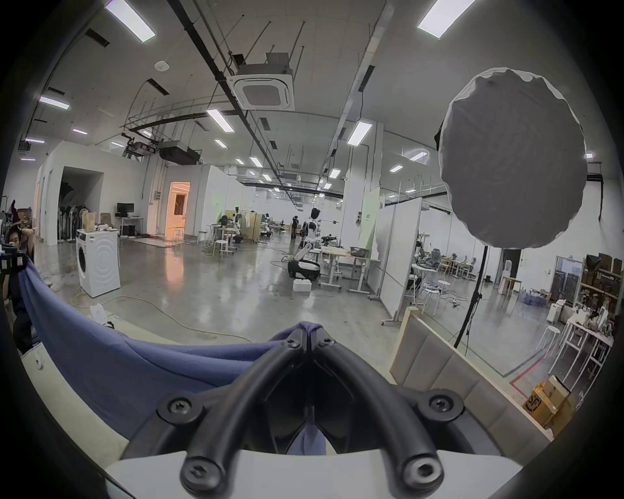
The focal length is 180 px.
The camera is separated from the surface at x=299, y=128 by 227.3 in.
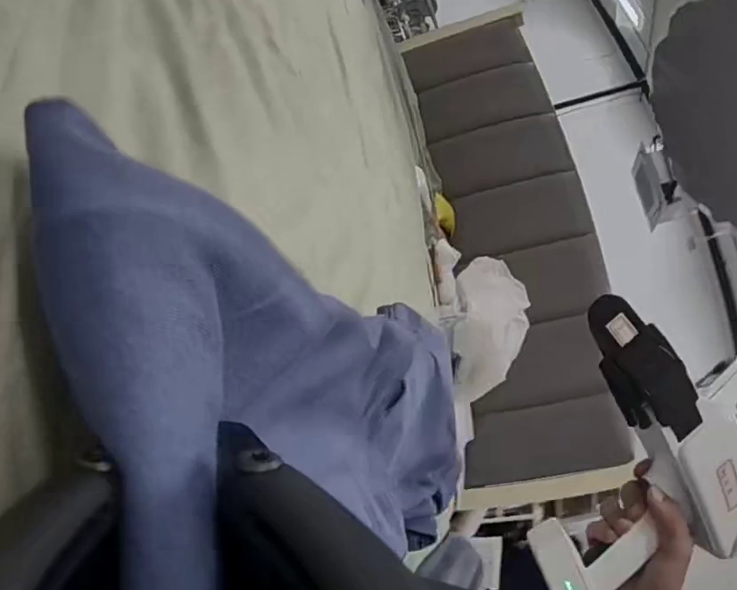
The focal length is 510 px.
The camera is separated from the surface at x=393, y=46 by 47.4 in.
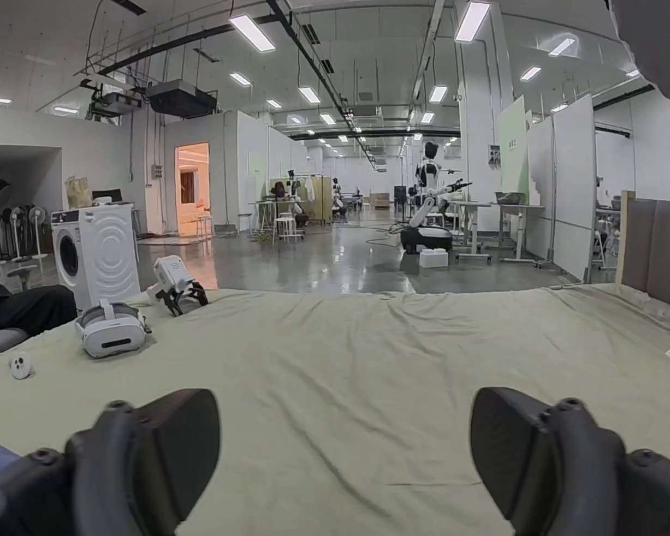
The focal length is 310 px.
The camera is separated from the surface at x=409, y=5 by 181.8 in.
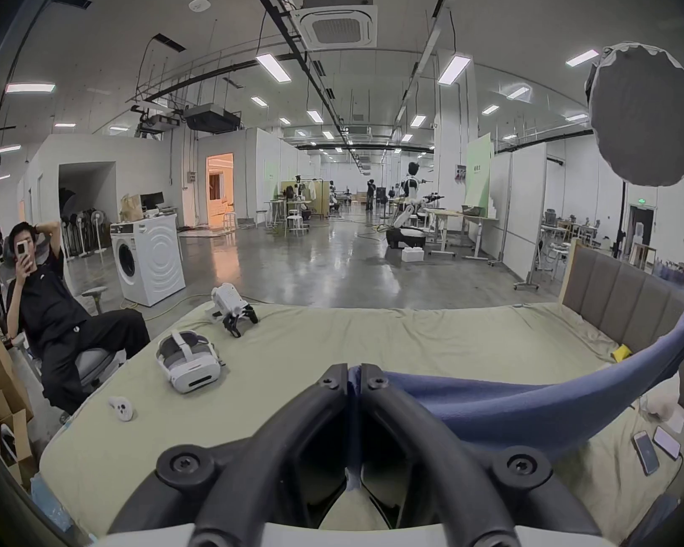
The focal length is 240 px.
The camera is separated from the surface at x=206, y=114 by 184.2 in.
